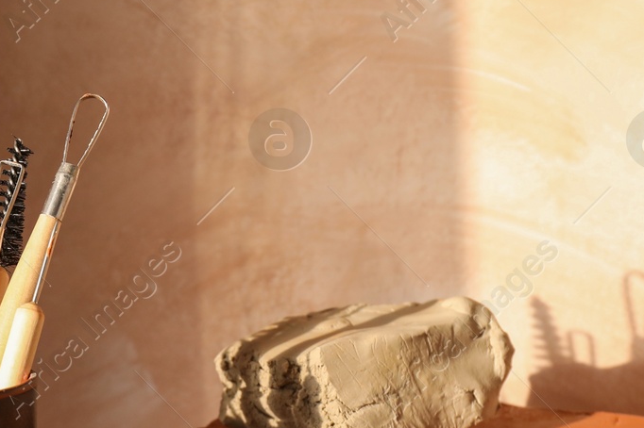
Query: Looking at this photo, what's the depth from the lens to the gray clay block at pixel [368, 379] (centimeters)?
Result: From the lens, the gray clay block at pixel [368, 379] is about 78.1 cm away.
